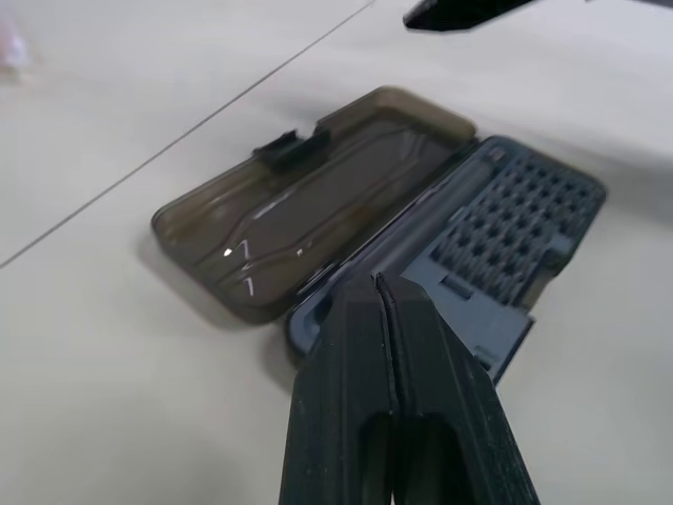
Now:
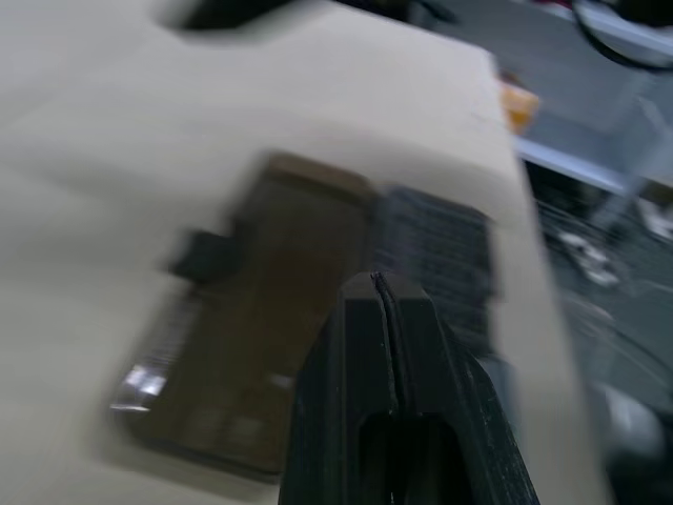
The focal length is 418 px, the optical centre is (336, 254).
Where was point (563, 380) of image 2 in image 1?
out of view
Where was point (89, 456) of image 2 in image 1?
hidden
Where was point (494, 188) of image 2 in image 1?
out of view
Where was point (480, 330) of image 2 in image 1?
out of view
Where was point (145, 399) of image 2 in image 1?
hidden
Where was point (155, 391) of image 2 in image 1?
hidden
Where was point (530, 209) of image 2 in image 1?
out of view
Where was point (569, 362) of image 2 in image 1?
out of view
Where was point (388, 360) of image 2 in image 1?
on the gripper
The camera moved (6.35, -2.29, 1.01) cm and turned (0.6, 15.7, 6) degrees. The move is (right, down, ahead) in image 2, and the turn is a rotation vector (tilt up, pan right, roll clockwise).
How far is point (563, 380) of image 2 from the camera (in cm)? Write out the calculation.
Same point in image 1: out of view, so can't triangulate
Depth ≈ 22.6 cm
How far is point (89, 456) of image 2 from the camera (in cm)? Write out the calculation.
Same point in image 1: hidden, so can't triangulate
Depth ≈ 14.4 cm
